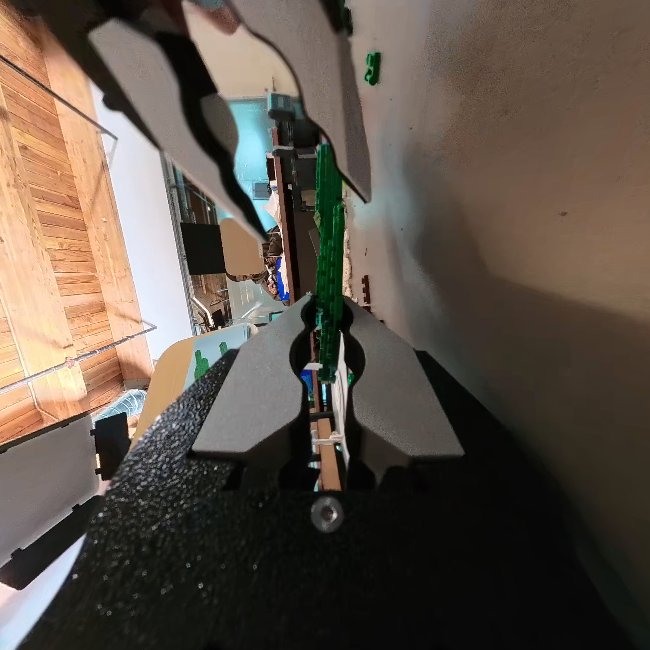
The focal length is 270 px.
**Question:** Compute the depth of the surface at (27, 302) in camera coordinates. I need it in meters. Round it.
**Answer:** 2.47 m

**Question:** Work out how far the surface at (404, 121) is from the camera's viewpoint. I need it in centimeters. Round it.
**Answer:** 13 cm

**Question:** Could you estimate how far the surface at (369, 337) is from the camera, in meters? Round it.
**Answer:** 0.10 m

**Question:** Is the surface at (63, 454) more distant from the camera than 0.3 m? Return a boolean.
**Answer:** True

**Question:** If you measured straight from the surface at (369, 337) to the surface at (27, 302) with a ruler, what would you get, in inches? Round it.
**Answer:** 142 in

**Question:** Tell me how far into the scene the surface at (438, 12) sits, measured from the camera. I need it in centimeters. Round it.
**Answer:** 9 cm

